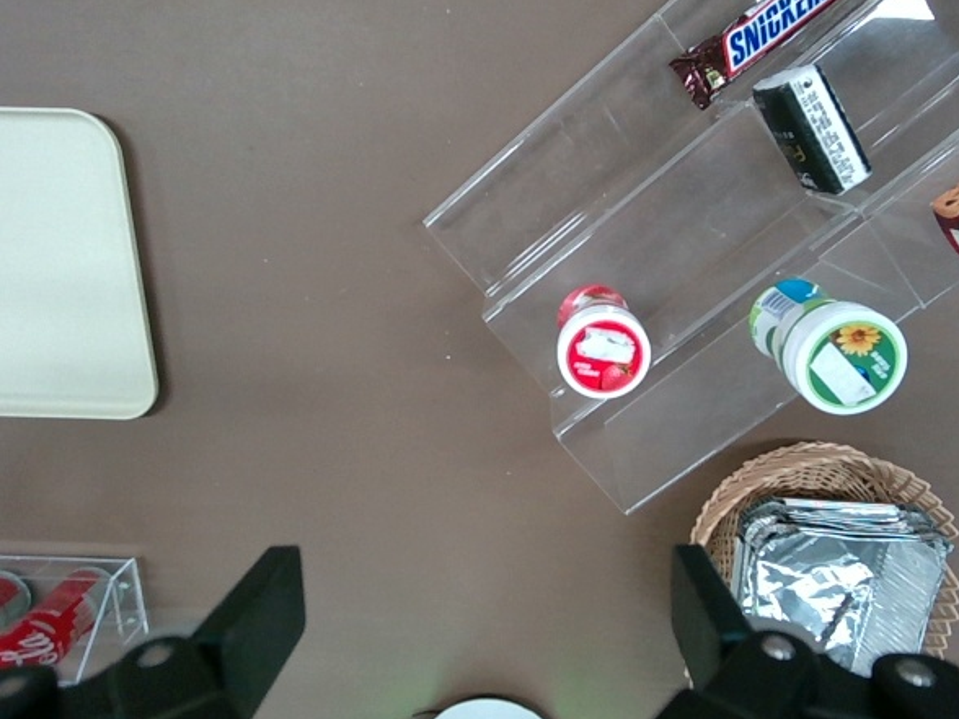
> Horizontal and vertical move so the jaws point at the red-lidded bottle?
Right by 5 cm, up by 2 cm
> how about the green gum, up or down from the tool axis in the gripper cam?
Up
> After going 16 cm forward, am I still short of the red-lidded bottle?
Yes
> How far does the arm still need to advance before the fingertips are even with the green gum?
15 cm
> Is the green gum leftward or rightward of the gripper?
Right
